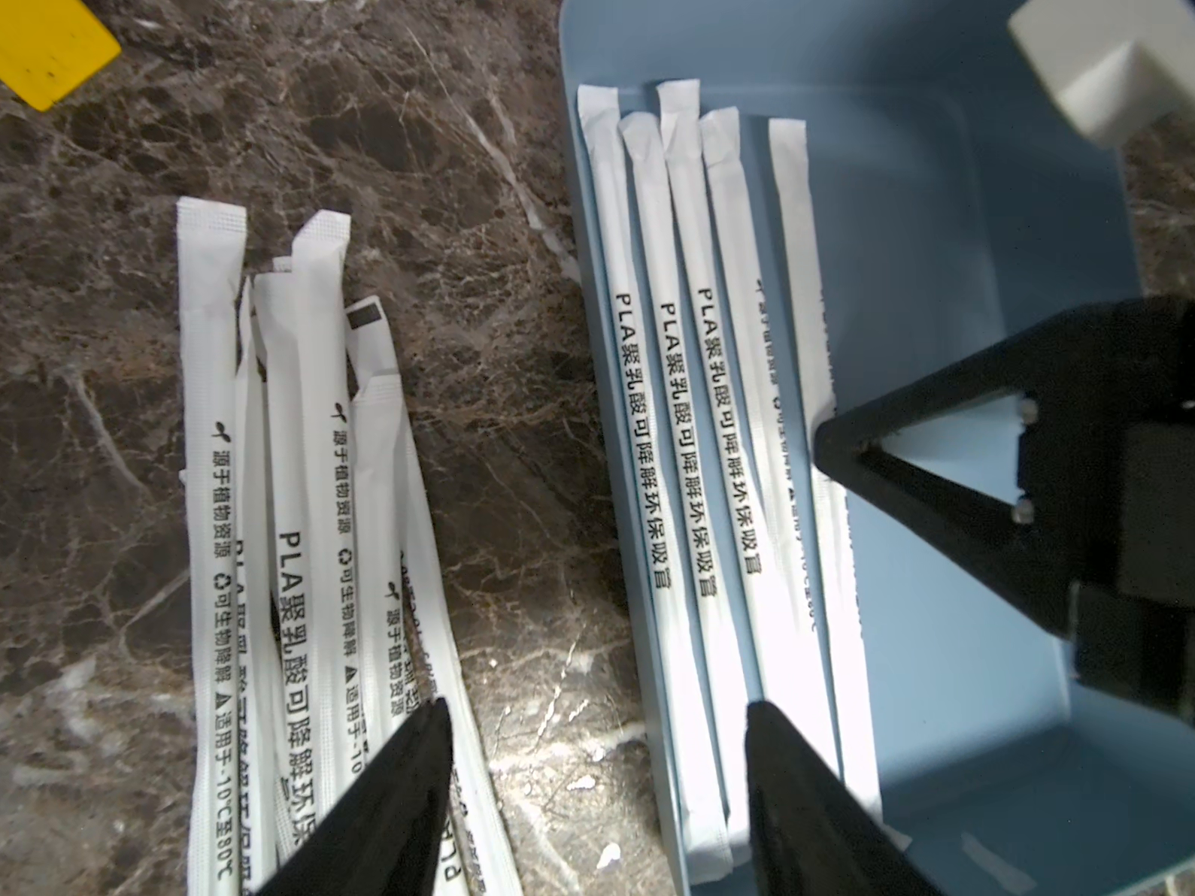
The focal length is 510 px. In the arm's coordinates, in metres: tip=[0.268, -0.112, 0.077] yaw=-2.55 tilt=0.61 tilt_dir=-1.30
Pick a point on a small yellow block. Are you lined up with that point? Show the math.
Small yellow block: pixel (39, 42)
Spot straight below the gripper: (541, 631)
Error right in the picture: about -0.141 m
Error up in the picture: about 0.155 m
Picture right, in the arm's axes = (cos(yaw), sin(yaw)) = (cos(-2.55), sin(-2.55)) = (-0.830, -0.558)
Picture up, in the arm's axes = (-sin(yaw), cos(yaw)) = (0.558, -0.830)
Move = error right * picture right + error up * picture up = -0.141 * (-0.830, -0.558) + 0.155 * (0.558, -0.830) = (0.204, -0.050) m
New position = tip + move = (0.268, -0.112) + (0.204, -0.050) = (0.472, -0.162) m
Distance to move = sqrt(0.204^2 + (-0.050)^2) = 0.210 m
Lined up (within 0.02 m)? 0.210 >= 0.02, so no
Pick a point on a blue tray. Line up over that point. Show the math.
Blue tray: pixel (972, 223)
Spot straight below the gripper: (541, 631)
Error right in the picture: about 0.172 m
Error up in the picture: about 0.142 m
Picture right, in the arm's axes = (cos(yaw), sin(yaw)) = (cos(-2.55), sin(-2.55)) = (-0.830, -0.558)
Picture up, in the arm's axes = (-sin(yaw), cos(yaw)) = (0.558, -0.830)
Move = error right * picture right + error up * picture up = 0.172 * (-0.830, -0.558) + 0.142 * (0.558, -0.830) = (-0.064, -0.214) m
New position = tip + move = (0.268, -0.112) + (-0.064, -0.214) = (0.204, -0.326) m
Distance to move = sqrt((-0.064)^2 + (-0.214)^2) = 0.223 m
Lined up before moving (within 0.02 m)? 0.223 >= 0.02, so no
